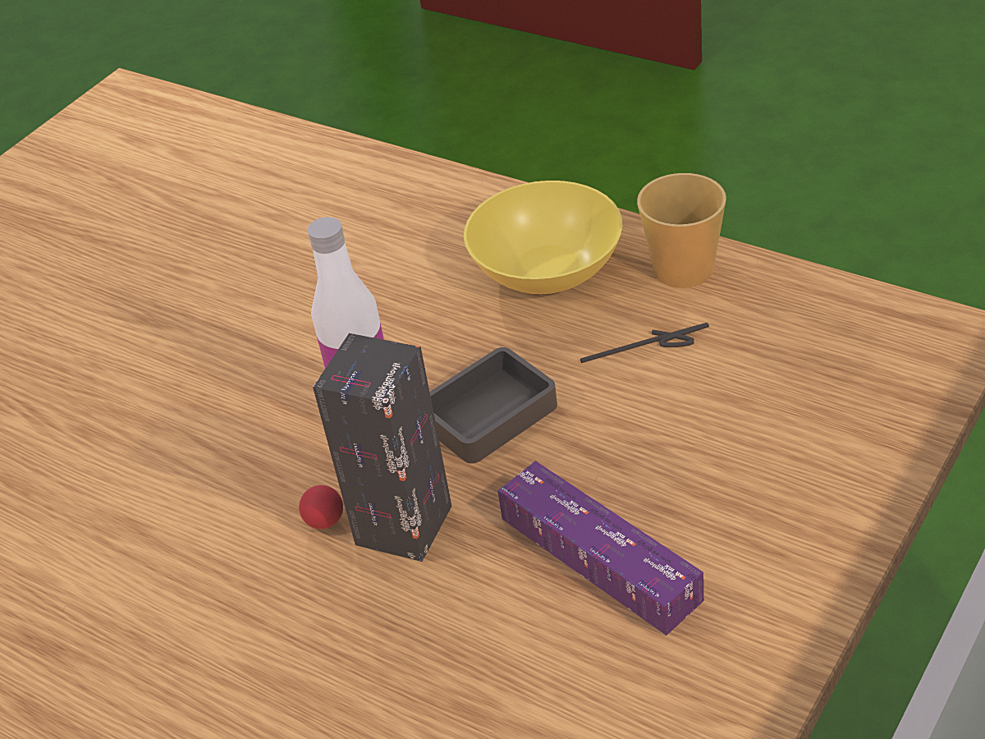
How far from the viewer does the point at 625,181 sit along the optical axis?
2.758m

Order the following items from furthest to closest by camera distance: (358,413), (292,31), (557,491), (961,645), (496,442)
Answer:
(292,31) → (496,442) → (557,491) → (358,413) → (961,645)

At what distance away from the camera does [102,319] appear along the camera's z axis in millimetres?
1591

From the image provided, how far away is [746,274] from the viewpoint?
1.527 metres

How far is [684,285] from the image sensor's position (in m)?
1.519

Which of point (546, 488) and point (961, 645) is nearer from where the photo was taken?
point (961, 645)

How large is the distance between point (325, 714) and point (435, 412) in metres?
0.343

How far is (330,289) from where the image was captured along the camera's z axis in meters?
1.306

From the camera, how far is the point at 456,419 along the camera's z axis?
1.414 m

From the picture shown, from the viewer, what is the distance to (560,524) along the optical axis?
1255 millimetres

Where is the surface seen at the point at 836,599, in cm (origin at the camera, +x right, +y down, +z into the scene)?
(28.4, 19.0, 121.4)

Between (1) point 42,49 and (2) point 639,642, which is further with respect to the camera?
(1) point 42,49

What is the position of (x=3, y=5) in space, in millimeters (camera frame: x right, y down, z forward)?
(-1181, -879, 3556)

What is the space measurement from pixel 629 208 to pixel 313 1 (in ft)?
3.659

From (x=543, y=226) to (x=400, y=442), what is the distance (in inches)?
18.63

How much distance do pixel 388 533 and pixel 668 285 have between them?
1.420 ft

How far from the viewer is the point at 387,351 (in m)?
1.202
